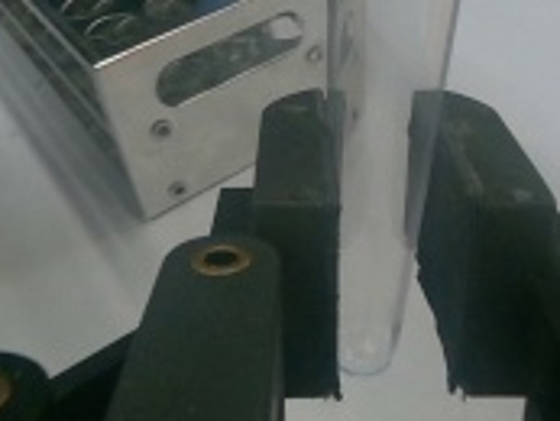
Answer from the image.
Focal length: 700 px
The segment joining the spot at column 166, row 56 and the blue-capped tube near column 383, row 63 has a length of 0.19 metres.
For the spot at column 370, row 247 versus the blue-capped tube near column 383, row 63, closer to the camera is the blue-capped tube near column 383, row 63.
The z-distance from the camera to the spot at column 59, row 228 is 0.29 metres.
The distance from the camera to the spot at column 202, row 270 is 0.07 metres.
In this image, the depth of the spot at column 377, row 280 is roughly 0.09 metres.
The range from the camera to the spot at column 166, row 56 is 0.24 metres.
The z-distance from the camera to the spot at column 302, row 147 is 0.09 metres.
